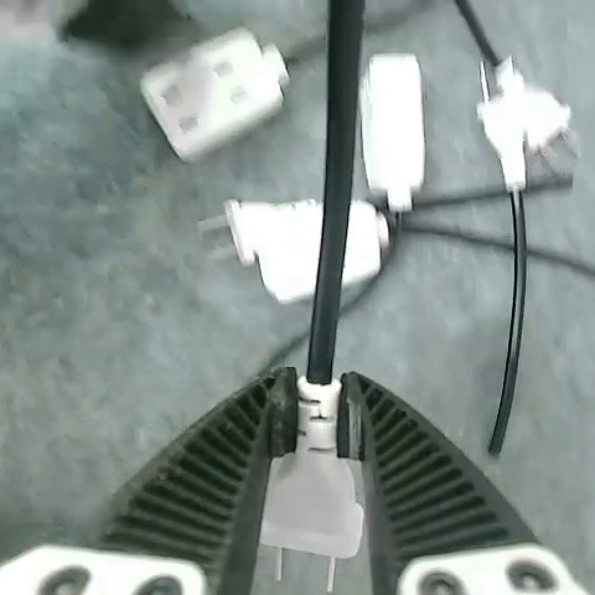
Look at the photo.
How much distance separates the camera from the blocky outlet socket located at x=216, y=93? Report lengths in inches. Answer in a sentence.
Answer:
Looking through the camera, the blocky outlet socket located at x=216, y=93 is about 9.5in away.
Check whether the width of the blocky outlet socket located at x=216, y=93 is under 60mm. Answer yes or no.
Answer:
yes
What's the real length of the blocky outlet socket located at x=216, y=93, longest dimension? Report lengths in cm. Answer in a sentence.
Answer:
Based on the photo, the length of the blocky outlet socket located at x=216, y=93 is estimated at 6.3cm.
